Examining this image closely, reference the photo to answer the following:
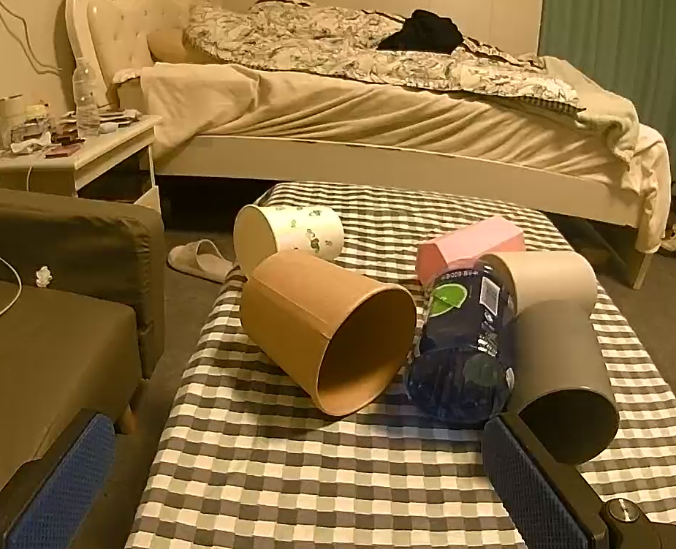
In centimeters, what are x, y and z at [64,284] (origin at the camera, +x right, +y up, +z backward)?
(-49.3, -1.5, -70.8)

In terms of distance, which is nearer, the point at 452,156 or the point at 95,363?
the point at 95,363

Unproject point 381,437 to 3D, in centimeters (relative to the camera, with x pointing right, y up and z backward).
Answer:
(2.8, -9.9, -26.2)

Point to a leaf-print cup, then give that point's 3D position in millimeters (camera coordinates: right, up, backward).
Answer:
(287, 237), at (-41, 30, -363)

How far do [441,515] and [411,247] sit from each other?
1.012 ft

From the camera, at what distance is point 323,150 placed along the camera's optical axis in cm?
132.2

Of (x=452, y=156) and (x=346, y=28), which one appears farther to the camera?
(x=346, y=28)

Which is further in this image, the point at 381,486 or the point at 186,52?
the point at 186,52

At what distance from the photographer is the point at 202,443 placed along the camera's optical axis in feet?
0.797

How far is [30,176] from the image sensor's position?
82.1 centimetres

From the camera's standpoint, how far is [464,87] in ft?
4.127

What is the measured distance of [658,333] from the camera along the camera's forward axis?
1.265 metres

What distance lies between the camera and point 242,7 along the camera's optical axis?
2409 millimetres

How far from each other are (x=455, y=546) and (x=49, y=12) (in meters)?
1.601

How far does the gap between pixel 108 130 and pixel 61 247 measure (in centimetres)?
48.0

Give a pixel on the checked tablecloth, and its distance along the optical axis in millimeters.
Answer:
[351, 517], 212 millimeters

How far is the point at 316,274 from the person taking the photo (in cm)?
27.3

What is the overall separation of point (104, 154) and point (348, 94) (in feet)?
2.353

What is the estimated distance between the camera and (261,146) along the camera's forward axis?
4.351ft

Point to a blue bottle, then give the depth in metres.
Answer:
(463, 346), 0.250 metres
